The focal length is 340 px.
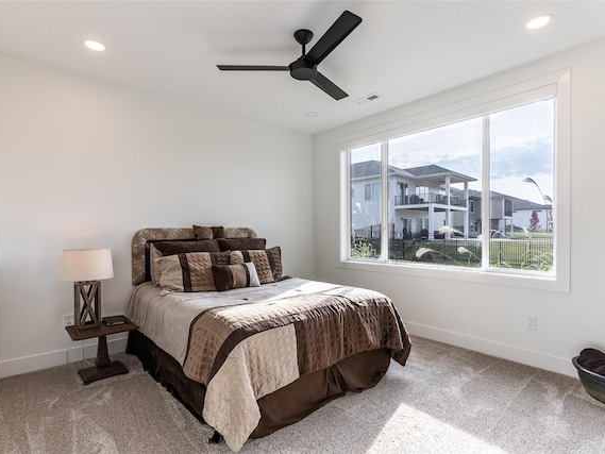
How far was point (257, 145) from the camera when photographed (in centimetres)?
448

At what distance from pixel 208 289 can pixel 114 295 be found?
1037 millimetres

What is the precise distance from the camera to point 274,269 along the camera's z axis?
3.62m

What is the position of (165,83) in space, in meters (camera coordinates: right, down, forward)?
(-1.35, -1.41, 3.31)

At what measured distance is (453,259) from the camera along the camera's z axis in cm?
365

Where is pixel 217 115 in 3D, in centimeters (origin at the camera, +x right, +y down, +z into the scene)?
(-103, -135, 408)

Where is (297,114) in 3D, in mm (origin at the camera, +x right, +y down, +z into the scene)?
(-68, -1408, 4214)

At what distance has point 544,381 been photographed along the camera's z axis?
268 cm

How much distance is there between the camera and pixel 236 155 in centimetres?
425

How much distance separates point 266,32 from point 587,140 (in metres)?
2.64

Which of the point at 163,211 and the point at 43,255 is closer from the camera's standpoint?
the point at 43,255

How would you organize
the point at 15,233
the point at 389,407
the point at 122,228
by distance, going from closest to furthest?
the point at 389,407 < the point at 15,233 < the point at 122,228

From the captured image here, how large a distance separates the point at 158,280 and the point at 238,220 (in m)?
1.38

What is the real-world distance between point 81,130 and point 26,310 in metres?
1.66

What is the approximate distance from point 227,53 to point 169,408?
8.85 ft

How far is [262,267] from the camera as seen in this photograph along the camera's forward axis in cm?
351

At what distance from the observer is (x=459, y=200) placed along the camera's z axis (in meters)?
3.60

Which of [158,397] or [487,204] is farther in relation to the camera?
[487,204]

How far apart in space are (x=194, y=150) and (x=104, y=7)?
1.76 meters

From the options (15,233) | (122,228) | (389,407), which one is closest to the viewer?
(389,407)

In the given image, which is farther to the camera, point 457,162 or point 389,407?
point 457,162

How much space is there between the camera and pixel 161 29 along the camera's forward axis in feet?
7.95

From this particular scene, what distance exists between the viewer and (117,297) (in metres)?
3.31
